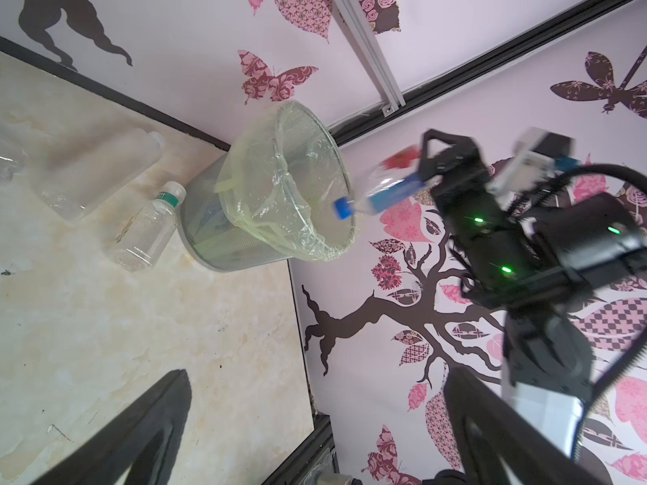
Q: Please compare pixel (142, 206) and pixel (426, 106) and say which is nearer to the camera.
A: That's pixel (142, 206).
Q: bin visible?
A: Yes.
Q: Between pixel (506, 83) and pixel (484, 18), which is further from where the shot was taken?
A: Looks like pixel (506, 83).
